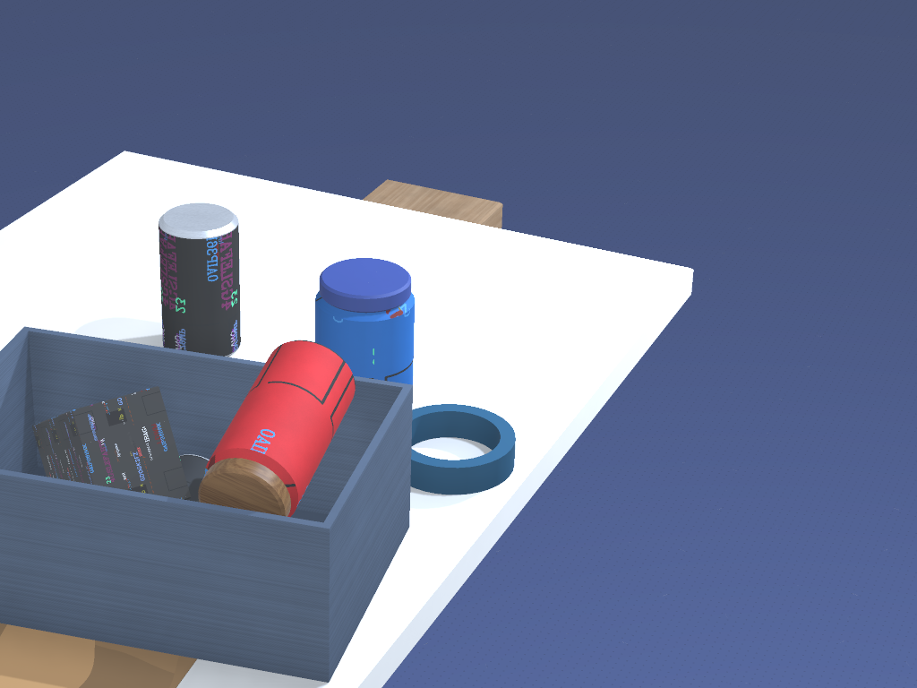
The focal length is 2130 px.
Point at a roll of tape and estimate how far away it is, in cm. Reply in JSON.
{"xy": [467, 469], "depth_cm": 161.3}
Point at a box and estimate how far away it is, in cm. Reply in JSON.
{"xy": [115, 446], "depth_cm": 145.1}
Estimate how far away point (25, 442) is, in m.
1.603
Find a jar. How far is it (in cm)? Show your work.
Pixel: (368, 317)
Opposite edges: (315, 321), (414, 321)
Span in the image = 414 - 315 = 99 px
Real span ≈ 7.7 cm
Depth = focal length * real span / span in the image = 2130 * 7.7 / 99 = 165.7 cm
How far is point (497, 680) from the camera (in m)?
2.817
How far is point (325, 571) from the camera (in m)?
1.366
